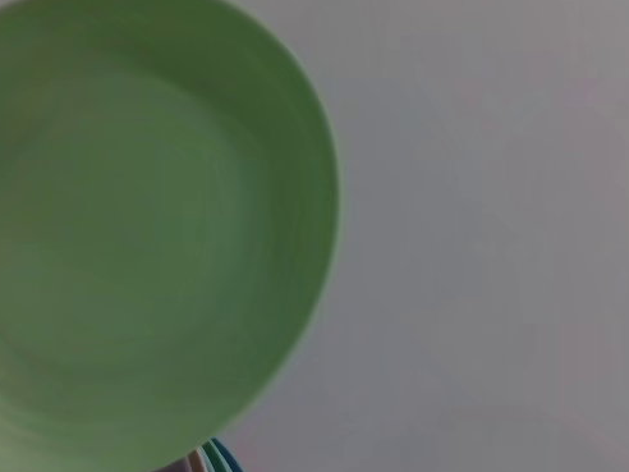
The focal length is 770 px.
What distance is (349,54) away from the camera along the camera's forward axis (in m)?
0.679

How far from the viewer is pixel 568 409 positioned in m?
0.549

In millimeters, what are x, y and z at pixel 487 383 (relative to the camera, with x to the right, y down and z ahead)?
(125, 106, 561)

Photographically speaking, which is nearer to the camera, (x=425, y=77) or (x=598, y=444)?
(x=598, y=444)

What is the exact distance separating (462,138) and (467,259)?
0.106m

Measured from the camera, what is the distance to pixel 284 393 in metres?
0.571

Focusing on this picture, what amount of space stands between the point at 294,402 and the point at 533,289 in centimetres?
19.8

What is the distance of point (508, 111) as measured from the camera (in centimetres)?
64.2

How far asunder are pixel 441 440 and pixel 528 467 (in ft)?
0.200

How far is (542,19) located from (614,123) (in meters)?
0.114

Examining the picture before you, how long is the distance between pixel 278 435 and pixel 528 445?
0.176 m

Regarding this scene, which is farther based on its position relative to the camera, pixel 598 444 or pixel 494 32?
pixel 494 32

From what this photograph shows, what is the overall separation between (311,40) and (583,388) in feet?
1.207

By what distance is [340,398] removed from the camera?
1.855 feet

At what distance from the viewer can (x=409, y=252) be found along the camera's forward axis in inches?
23.77

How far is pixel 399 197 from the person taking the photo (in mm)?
623

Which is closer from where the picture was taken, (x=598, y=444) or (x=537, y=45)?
(x=598, y=444)

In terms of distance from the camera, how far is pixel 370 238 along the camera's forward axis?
612 mm

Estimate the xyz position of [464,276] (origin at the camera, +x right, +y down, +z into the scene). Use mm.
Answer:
(115, 31, 592)

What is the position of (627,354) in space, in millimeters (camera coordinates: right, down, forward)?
(225, 86, 559)

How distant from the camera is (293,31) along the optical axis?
0.692 metres
